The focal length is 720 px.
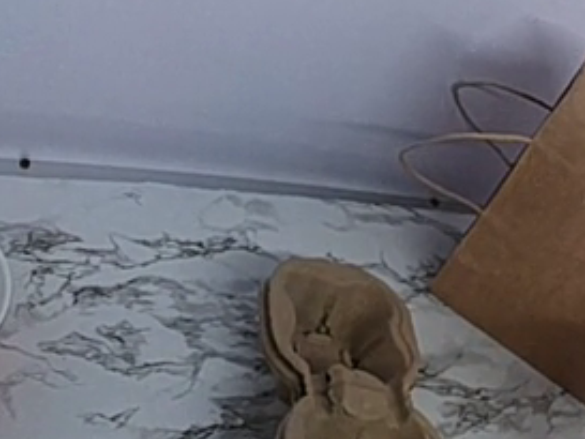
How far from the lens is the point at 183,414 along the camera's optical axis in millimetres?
433

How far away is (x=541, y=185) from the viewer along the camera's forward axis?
1.703ft

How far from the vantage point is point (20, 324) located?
439 mm

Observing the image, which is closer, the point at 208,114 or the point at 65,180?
the point at 65,180

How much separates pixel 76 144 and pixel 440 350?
0.34 m

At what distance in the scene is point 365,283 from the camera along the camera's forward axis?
503 millimetres

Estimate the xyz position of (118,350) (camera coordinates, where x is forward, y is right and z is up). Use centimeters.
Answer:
(45.3, -11.3, -8.0)

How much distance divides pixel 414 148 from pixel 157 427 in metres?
0.39

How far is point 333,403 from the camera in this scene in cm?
40.9

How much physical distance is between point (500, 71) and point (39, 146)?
0.41 m

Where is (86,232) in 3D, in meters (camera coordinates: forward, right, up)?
(0.519, -0.151, -0.007)

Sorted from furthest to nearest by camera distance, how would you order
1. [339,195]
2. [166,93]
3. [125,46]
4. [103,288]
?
[339,195] → [166,93] → [125,46] → [103,288]

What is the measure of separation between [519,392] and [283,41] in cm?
34.3

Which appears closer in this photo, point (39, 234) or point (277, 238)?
point (39, 234)

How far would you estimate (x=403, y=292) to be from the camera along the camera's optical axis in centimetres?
60.0

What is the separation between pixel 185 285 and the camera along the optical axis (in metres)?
0.52

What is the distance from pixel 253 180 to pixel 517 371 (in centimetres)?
28.5

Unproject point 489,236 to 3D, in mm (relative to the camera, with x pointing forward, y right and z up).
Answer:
(557, 155, -13)

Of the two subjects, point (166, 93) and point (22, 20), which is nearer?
point (22, 20)

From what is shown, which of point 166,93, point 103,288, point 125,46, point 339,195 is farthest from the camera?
point 339,195

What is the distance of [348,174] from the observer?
2.242 ft

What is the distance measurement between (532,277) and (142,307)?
0.30 meters

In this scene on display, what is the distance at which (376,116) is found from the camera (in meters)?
0.65
